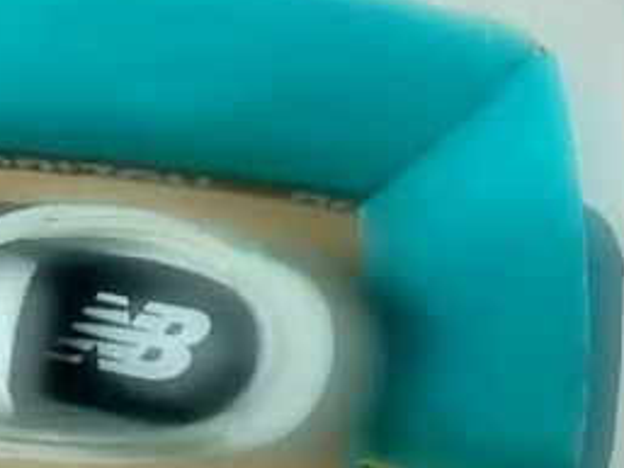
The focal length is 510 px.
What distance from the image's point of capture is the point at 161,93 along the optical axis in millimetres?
155

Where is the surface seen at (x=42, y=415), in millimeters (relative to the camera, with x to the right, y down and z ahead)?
(-81, 56, 134)

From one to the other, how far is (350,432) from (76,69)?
19.6 centimetres

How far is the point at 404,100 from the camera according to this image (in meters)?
0.158

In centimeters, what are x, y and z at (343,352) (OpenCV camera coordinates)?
(1.6, 5.6, 24.1)

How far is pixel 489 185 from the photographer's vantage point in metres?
0.154

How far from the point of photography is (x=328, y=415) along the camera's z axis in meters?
0.234

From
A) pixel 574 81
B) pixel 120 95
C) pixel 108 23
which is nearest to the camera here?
pixel 108 23

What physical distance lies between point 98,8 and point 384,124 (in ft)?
0.331

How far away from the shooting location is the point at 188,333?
183mm

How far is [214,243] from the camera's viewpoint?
14.7cm

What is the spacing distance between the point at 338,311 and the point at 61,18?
0.178m

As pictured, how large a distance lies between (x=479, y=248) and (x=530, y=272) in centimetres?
2.7

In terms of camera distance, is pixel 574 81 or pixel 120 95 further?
pixel 574 81

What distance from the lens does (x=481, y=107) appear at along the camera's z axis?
15.8 centimetres

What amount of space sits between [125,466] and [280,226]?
5.33 inches

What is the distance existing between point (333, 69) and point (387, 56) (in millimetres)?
16

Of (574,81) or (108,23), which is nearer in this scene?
(108,23)

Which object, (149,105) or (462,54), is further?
(149,105)

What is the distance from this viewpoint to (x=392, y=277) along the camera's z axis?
0.218 meters

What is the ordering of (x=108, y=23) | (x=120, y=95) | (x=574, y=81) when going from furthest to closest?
(x=574, y=81)
(x=120, y=95)
(x=108, y=23)

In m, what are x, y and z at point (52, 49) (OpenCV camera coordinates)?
(-0.071, -0.055, 0.126)

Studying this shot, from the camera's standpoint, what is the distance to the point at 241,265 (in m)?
0.138
